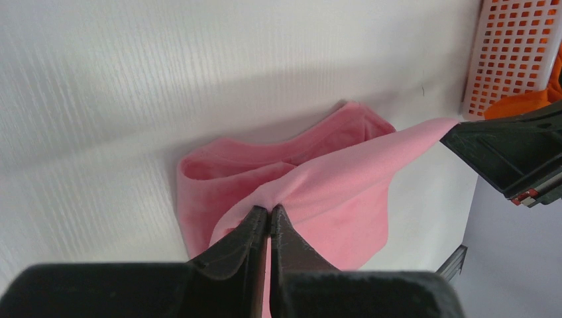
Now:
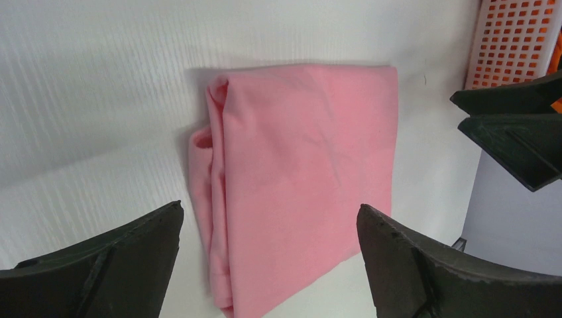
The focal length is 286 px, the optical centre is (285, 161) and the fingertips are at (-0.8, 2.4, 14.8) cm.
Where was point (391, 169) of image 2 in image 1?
[388, 182]
